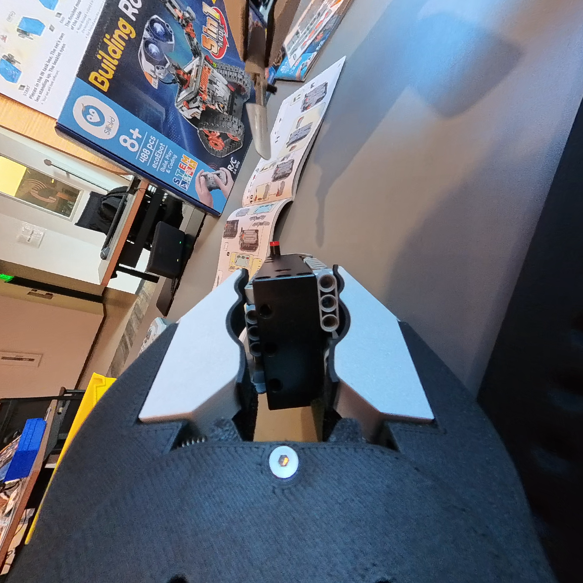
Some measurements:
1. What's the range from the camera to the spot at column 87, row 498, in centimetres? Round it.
5 centimetres.
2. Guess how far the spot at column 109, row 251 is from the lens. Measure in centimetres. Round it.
161 centimetres.
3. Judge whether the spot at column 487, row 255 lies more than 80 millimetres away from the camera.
Yep.
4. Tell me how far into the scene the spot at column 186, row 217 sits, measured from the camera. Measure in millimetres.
625 millimetres.
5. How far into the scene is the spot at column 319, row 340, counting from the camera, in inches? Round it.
4 inches.
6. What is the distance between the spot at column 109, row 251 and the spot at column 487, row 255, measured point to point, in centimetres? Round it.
199 centimetres.
